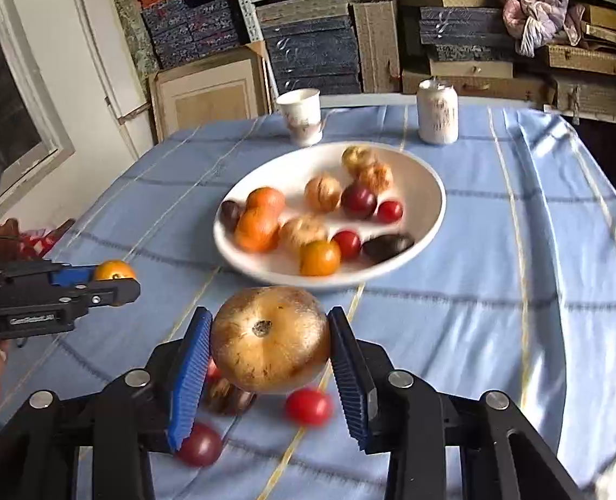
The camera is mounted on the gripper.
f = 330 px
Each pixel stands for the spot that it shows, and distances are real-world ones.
Input: Next, the distance between point x=341, y=94 and point x=152, y=191.
Output: around 107.2 cm
Input: Depth estimate for point x=201, y=235, please.
Output: around 41.3 cm
Input: So how far away from us is point x=66, y=184 in this picture?
Output: around 115.4 cm
Input: camera to point x=341, y=94 longer than camera to point x=152, y=191? Reply YES or NO.
Output: YES
Input: How distant is point x=351, y=68 from point x=66, y=184?
Output: around 133.0 cm
